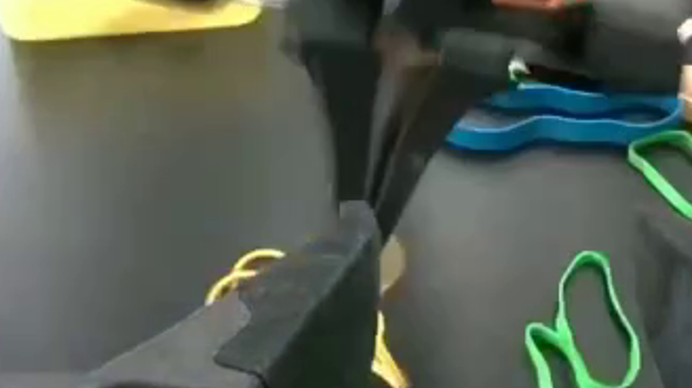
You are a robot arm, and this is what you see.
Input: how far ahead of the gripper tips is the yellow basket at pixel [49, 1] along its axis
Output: Estimated 33.9 centimetres.
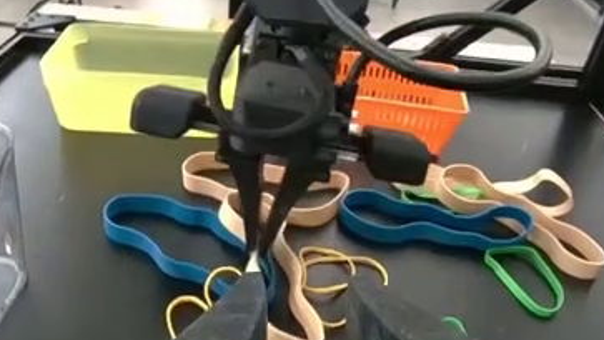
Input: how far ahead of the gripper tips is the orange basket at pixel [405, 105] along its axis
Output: Estimated 41.0 centimetres.
